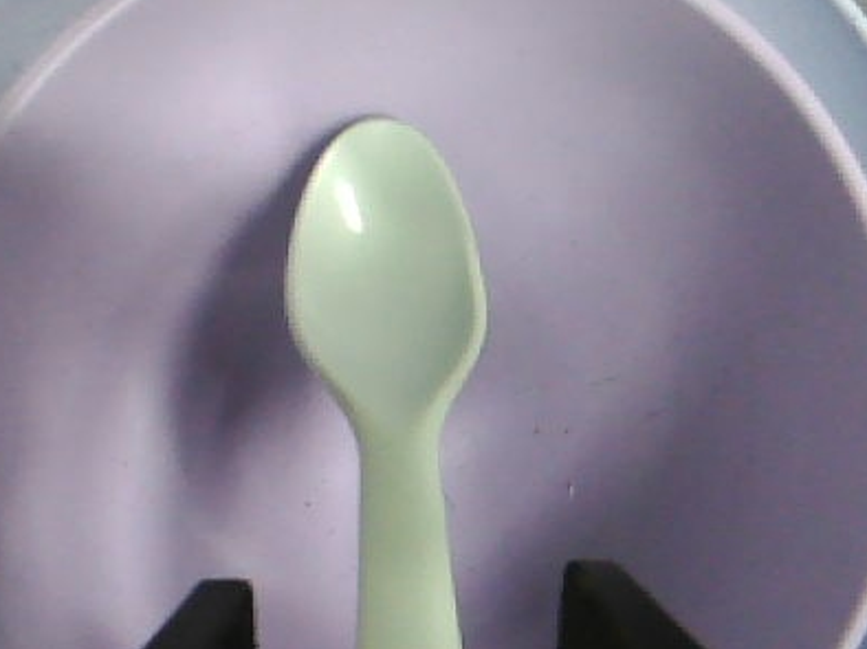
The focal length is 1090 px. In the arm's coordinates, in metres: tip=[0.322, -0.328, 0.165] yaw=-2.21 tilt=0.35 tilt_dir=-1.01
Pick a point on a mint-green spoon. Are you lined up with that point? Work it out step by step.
Mint-green spoon: at (386, 293)
Going straight down, the gripper lands at: (371, 575)
Offset right in the picture ≈ 0.006 m
Offset up in the picture ≈ 0.039 m
Picture right, in the arm's axes = (cos(yaw), sin(yaw)) = (cos(-2.21), sin(-2.21)) = (-0.597, -0.803)
Picture up, in the arm's axes = (-sin(yaw), cos(yaw)) = (0.803, -0.597)
Move = offset right × picture right + offset up × picture up = 0.006 × (-0.597, -0.803) + 0.039 × (0.803, -0.597) = (0.028, -0.028) m
New position = tip + move = (0.322, -0.328) + (0.028, -0.028) = (0.350, -0.356) m
Distance to move = √(0.028² + (-0.028)²) = 0.040 m
Lined up (within 0.02 m)? 0.040 ≥ 0.02, so no
